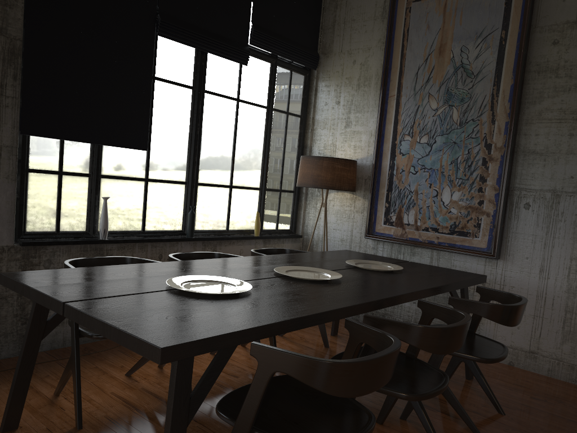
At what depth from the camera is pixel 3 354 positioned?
166 inches

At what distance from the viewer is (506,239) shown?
17.4ft

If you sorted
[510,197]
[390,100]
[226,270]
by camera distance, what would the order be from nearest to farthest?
[226,270] → [510,197] → [390,100]

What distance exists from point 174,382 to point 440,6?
5282 mm

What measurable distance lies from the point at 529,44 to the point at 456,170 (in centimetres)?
146

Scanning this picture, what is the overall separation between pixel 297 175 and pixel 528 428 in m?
4.25

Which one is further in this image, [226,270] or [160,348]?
[226,270]

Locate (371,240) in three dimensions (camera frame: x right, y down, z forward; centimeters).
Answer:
(106, 10, 638)

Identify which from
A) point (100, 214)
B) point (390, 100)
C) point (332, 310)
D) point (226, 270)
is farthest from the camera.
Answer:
point (390, 100)

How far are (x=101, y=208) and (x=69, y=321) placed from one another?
1573mm

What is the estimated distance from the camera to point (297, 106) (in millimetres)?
6812

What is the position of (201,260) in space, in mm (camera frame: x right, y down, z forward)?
(-715, 226, 4100)

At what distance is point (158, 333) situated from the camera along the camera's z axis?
211 cm

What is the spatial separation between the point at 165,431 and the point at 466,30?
519 centimetres

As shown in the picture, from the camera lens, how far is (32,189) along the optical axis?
431 centimetres

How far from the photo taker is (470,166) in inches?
216

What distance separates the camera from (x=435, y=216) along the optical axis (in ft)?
18.9

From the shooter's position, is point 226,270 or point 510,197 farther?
point 510,197

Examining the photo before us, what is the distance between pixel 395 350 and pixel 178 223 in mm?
3775

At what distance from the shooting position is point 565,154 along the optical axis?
16.2 feet

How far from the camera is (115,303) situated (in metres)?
2.52

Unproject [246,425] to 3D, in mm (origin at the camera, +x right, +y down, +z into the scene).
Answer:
(-183, 842, 2176)

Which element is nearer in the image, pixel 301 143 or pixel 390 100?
pixel 390 100
